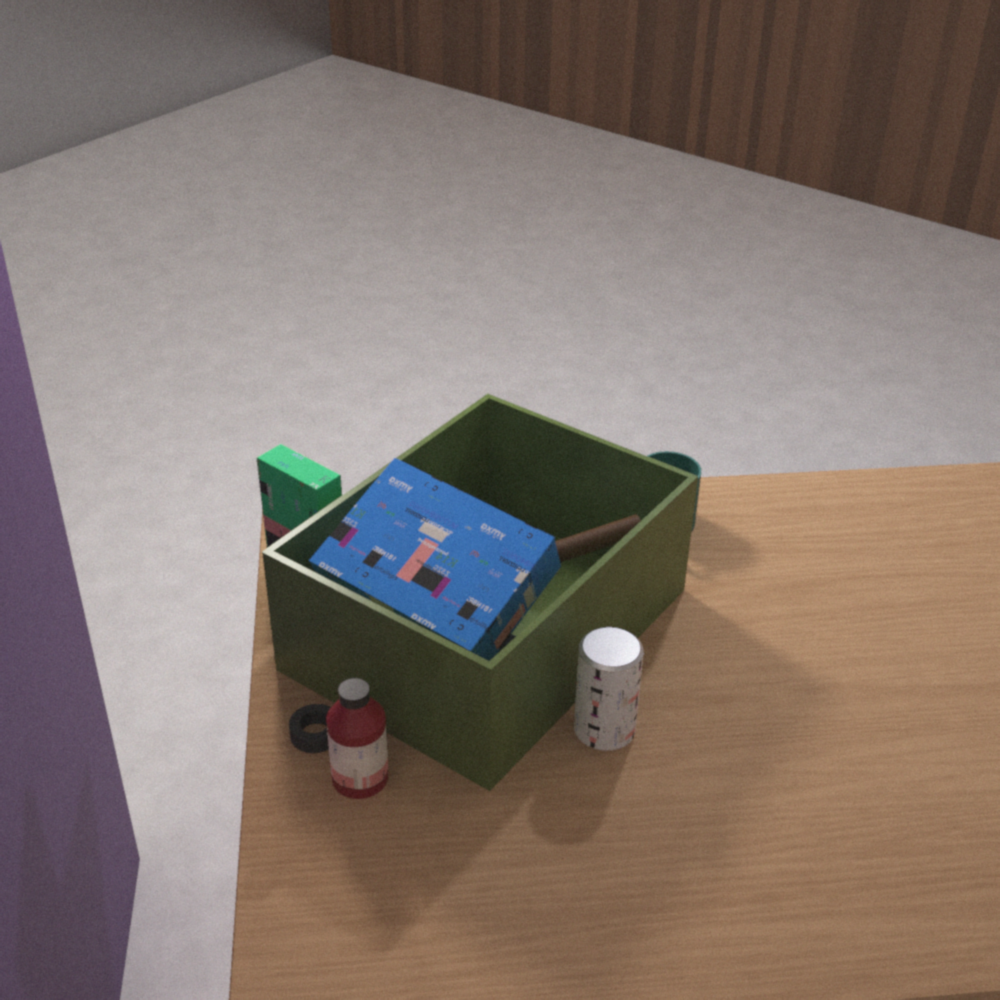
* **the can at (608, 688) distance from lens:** 1.4 m.
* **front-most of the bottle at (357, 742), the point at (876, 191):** The bottle at (357, 742).
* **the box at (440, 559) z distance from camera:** 1.4 m.
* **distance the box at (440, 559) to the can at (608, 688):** 0.2 m.
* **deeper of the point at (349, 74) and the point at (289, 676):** The point at (349, 74).
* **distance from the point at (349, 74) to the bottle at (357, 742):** 4.5 m.
